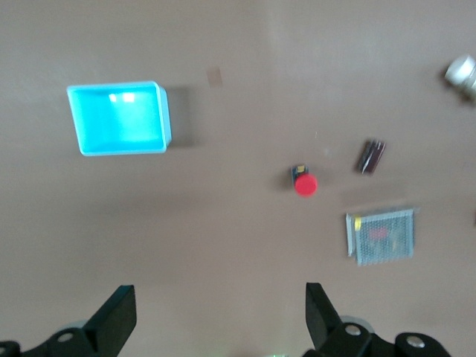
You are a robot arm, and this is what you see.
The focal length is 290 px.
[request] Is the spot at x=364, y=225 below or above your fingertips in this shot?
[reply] In the shot, the spot at x=364, y=225 is above the fingertips.
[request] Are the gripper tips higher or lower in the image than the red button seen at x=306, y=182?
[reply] The gripper tips are lower in the image.
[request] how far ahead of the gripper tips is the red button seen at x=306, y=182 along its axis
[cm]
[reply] 33.0 centimeters from the fingertips.
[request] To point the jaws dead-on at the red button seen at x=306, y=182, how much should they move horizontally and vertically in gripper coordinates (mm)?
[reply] It's 123 millimeters right and 32 millimeters up.
